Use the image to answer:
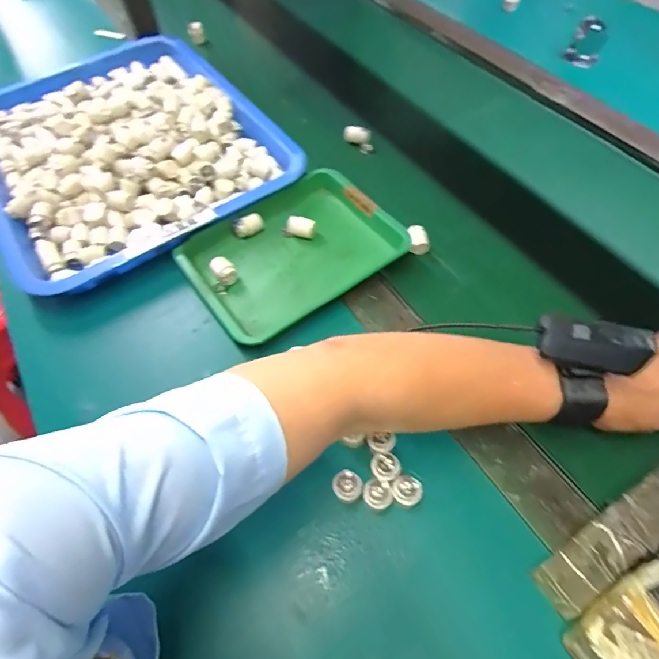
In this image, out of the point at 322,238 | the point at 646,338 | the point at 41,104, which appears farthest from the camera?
the point at 41,104

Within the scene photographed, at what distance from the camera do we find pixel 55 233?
1.637 ft

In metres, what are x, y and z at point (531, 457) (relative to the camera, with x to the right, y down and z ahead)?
(0.168, 0.106, 0.365)

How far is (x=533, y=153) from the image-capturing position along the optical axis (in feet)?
1.976

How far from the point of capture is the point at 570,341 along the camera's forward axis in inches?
11.93

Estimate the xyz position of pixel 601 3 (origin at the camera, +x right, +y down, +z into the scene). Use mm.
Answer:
(519, -623, 840)

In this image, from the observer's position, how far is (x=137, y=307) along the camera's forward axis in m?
0.482

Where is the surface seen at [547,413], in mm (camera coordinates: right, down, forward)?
(161, 62, 324)

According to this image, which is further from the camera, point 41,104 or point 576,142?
point 41,104

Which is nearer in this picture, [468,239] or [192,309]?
[192,309]

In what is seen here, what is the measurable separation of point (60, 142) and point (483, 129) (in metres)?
0.595

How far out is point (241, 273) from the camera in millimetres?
481

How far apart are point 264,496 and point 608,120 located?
2.333 ft

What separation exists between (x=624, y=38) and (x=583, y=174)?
48.0 cm

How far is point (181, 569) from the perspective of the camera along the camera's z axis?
35.0 cm

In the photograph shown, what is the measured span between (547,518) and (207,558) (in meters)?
0.270

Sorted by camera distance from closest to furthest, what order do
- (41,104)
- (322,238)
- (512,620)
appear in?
1. (512,620)
2. (322,238)
3. (41,104)

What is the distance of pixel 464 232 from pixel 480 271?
0.052 meters

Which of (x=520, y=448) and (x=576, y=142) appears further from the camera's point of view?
(x=576, y=142)

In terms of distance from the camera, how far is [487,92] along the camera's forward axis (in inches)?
25.72

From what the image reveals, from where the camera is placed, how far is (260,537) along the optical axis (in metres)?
0.370

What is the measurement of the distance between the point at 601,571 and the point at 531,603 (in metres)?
0.070

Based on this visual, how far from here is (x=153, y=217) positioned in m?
0.495
